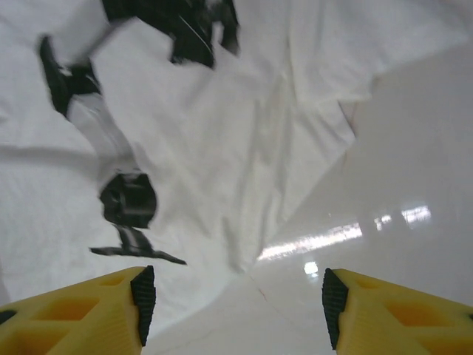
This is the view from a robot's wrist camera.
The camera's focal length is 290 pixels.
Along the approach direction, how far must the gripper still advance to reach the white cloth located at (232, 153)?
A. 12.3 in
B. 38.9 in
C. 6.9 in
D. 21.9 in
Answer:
C
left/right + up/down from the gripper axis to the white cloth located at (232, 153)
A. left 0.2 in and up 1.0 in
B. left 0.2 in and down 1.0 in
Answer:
B
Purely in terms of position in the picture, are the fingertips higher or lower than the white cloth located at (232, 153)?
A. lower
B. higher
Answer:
A
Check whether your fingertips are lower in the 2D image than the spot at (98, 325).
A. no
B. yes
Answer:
A
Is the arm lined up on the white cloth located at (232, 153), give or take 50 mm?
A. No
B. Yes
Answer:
B
